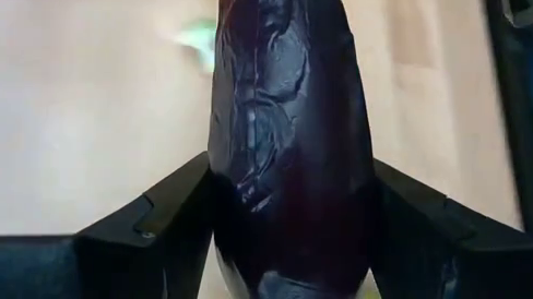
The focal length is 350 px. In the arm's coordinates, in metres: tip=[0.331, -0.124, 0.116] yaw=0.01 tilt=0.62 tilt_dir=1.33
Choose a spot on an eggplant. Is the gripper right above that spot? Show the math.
Eggplant: at (288, 144)
Spot straight below the gripper: (287, 167)
Offset right in the image ≈ -0.009 m
Offset up in the image ≈ 0.002 m
Image right, in the arm's axes = (cos(yaw), sin(yaw)) = (cos(0.01), sin(0.01)) = (1.000, 0.010)
Image up, in the arm's axes = (-sin(yaw), cos(yaw)) = (-0.010, 1.000)
Move = offset right × image right + offset up × image up = -0.009 × (1.000, 0.010) + 0.002 × (-0.010, 1.000) = (-0.009, 0.002) m
Target = tip + move = (0.331, -0.124) + (-0.009, 0.002) = (0.322, -0.122) m
Distance to move = √((-0.009)² + 0.002²) = 0.009 m
Lined up (within 0.02 m)? 0.009 < 0.02, so yes
